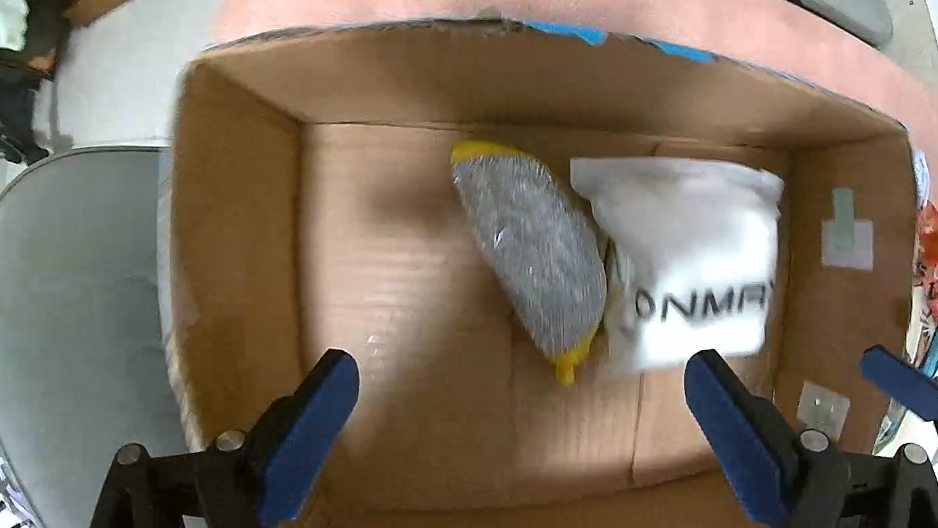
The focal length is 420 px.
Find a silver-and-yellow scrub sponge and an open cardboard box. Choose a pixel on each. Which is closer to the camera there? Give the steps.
Silver-and-yellow scrub sponge: at (532, 260), depth ≈ 19.2 cm
Open cardboard box: at (244, 246), depth ≈ 14.5 cm
Comparison: 14.5 < 19.2
Closer: open cardboard box
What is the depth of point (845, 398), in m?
0.191
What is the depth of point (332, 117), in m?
0.188
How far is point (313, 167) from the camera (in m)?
0.201
